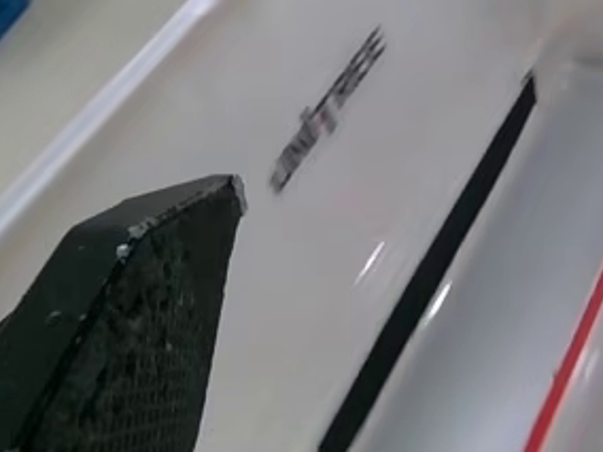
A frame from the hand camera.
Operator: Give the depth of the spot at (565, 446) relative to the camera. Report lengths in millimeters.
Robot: 201 mm
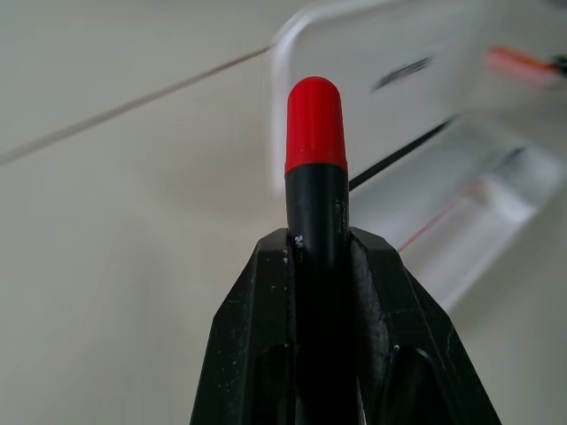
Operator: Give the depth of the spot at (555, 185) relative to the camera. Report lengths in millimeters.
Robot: 268 mm
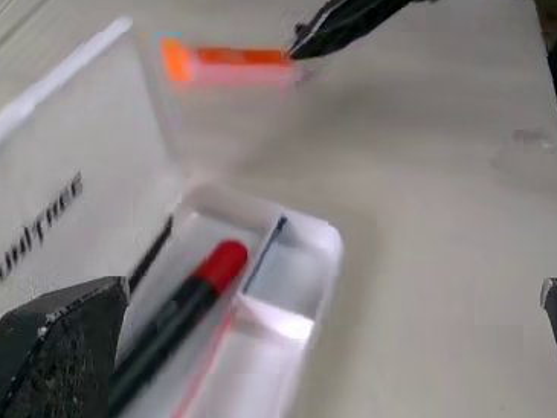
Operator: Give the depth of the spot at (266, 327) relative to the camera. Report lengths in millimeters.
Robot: 273 mm
